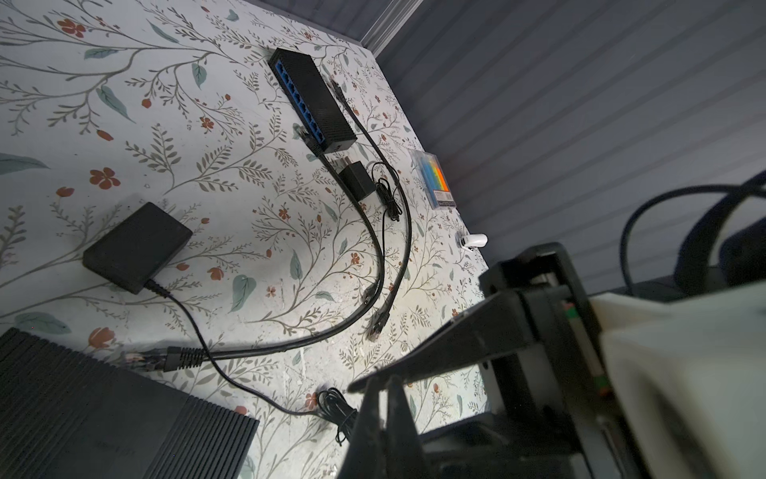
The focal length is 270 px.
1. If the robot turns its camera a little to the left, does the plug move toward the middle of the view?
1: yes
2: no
1
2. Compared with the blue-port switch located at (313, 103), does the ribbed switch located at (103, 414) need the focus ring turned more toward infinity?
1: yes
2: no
2
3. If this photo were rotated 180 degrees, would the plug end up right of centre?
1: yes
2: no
1
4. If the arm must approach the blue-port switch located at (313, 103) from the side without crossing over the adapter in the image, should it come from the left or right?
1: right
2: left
1
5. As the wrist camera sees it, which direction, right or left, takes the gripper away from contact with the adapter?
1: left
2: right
2
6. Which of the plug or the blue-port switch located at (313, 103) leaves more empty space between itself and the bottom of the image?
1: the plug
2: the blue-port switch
2
